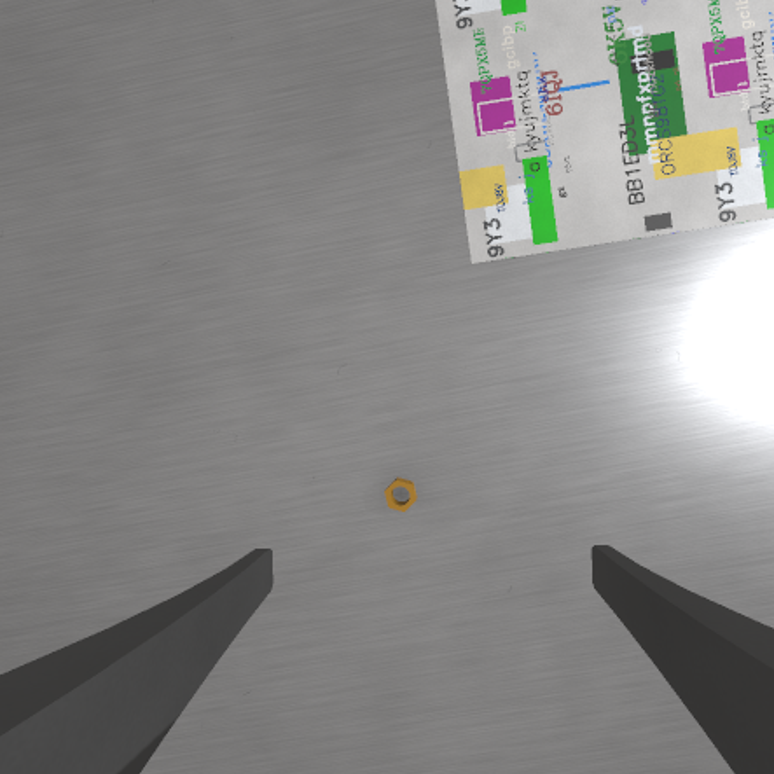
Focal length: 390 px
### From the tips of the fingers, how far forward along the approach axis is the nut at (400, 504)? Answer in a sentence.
The gripper's remaining advance to be level with the nut at (400, 504) is 5.3 cm.

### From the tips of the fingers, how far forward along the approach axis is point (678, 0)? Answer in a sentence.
The gripper's remaining advance to be level with point (678, 0) is 5.5 cm.

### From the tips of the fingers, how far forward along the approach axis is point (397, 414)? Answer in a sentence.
The gripper's remaining advance to be level with point (397, 414) is 5.7 cm.

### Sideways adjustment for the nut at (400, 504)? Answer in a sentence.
Laterally, the nut at (400, 504) lies away from the gripper tips by 1.4 cm to the left.

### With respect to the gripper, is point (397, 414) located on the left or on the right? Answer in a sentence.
With the gripper as reference, point (397, 414) sits to the left.

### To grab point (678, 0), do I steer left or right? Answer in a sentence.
The side of the gripper that point (678, 0) is on is the right.

